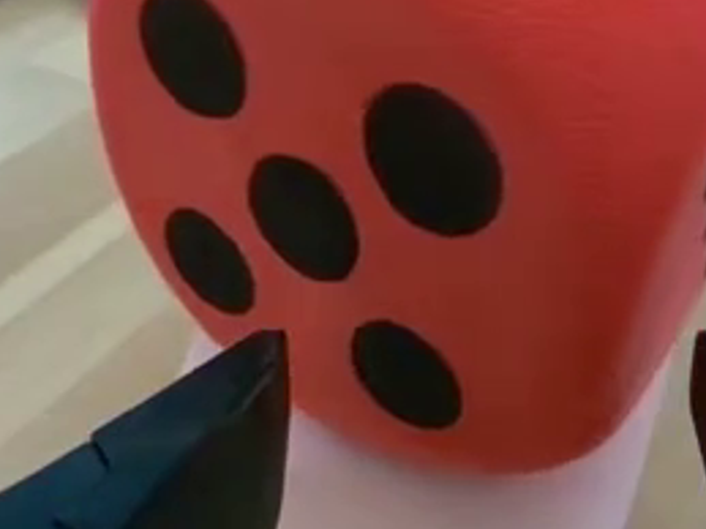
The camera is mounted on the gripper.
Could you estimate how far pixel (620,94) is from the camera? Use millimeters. 82
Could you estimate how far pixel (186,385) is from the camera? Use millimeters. 90
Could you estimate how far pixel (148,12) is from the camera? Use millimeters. 102
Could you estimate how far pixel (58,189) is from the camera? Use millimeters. 302
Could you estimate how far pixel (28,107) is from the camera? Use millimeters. 335
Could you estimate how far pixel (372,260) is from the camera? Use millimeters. 105
